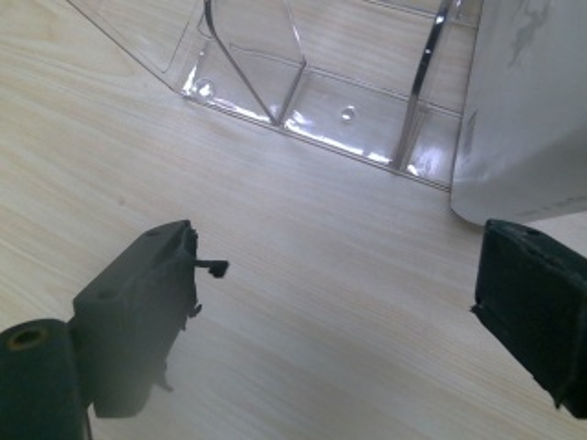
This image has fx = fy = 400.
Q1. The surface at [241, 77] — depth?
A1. 27 centimeters.

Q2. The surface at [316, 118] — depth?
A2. 25 centimeters.

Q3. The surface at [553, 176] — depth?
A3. 12 centimeters.

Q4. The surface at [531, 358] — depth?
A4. 8 centimeters.

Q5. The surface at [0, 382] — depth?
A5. 5 centimeters.

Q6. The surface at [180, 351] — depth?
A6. 26 centimeters.

